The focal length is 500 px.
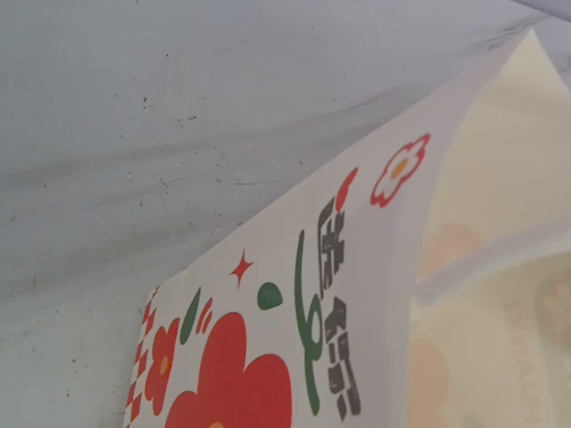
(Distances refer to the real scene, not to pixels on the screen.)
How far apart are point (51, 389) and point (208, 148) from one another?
190mm

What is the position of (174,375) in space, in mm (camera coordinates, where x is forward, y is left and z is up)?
(229, 48, -68)

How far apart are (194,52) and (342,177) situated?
0.332 metres

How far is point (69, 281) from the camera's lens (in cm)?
35.2

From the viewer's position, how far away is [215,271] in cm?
22.2

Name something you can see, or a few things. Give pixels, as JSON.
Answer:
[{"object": "paper bag", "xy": [518, 359]}]

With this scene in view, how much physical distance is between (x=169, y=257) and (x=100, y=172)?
0.241 ft

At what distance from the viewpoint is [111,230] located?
372 mm

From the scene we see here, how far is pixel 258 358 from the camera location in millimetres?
157

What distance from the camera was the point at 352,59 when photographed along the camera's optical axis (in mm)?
478

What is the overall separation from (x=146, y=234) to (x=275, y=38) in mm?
200

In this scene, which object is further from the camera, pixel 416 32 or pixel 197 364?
pixel 416 32

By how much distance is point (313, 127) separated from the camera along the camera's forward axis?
44.0cm

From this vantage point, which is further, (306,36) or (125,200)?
(306,36)

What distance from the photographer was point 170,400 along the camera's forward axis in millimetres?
223

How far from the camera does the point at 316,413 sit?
0.112 m

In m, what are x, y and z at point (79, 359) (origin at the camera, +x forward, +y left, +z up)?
(0.334, 0.127, -0.087)

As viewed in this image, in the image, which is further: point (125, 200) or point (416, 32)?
point (416, 32)
